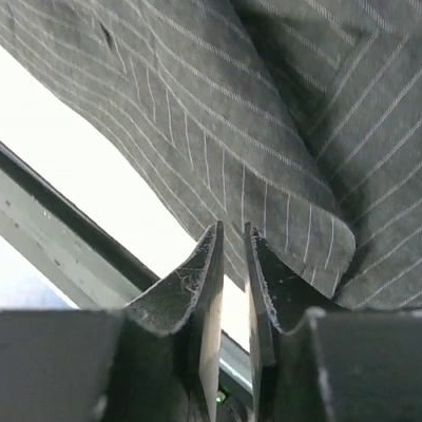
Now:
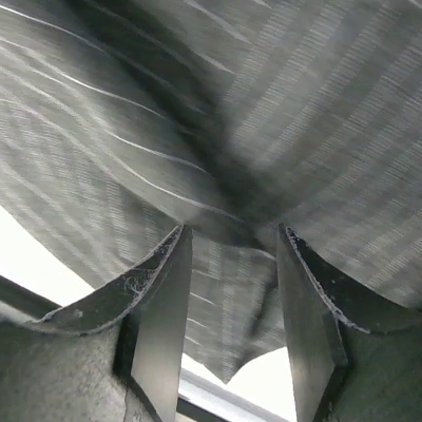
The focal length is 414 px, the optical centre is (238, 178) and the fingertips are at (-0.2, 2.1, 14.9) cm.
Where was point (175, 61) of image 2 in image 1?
[288, 84]
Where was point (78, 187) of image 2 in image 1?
[218, 176]
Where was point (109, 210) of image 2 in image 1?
[238, 194]
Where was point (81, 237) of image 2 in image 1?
[210, 215]
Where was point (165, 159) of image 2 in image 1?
[281, 159]
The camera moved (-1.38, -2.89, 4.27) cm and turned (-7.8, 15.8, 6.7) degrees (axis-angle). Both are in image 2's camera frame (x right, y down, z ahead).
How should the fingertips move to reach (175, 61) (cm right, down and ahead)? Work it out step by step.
In image 1: (288, 84)
Lens distortion: small
Corrected for the turn = (288, 84) rotated by (7.8, -15.8, -6.7) degrees = (157, 22)
Disparity in y = 22 - 61 = -39 px
Pixels from centre = 22 - 178 = -156 px
Depth = (focal length · move down - pixels from centre · move ahead) / disparity = (414 · (-2.89) - (-156) · 4.27) / (-39) = (-1196.46 - (-666.12)) / (-39) = -530.34 / (-39) = 13.6 cm
Right of the camera = (x - centre x) · depth / focal length = (175 - 238) · 13.6 / 414 = -2.1 cm
Down from the camera = (y - centre y) · depth / focal length = (61 - 178) · 13.6 / 414 = -3.8 cm
Offset = (right, down, depth) - fingertips = (-2.1, -3.8, 13.6) - (-0.2, 2.1, 14.9) = (-1.9, -5.9, -1.3) cm
Between the fingers? no
